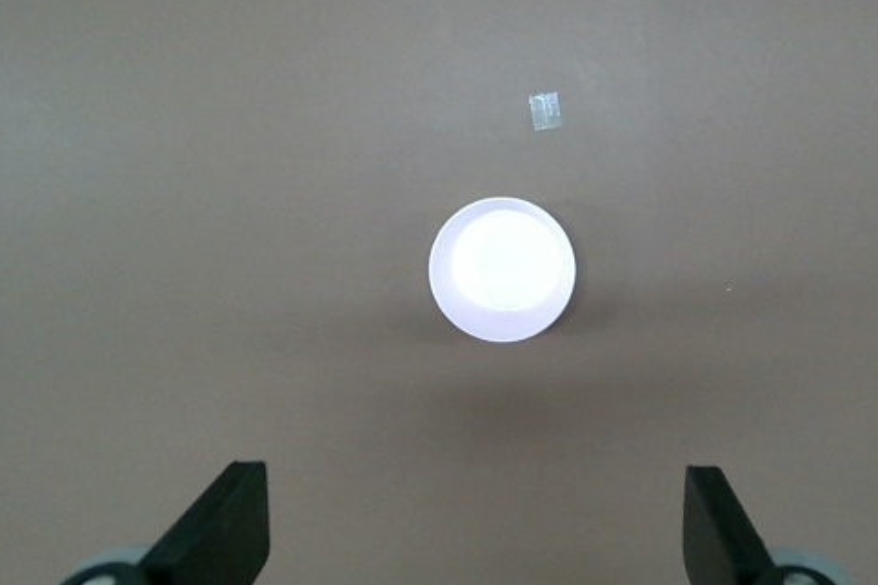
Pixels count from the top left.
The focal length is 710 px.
how far do I still have to push forward to be even with the white bowl at (x=500, y=258)
about 45 cm
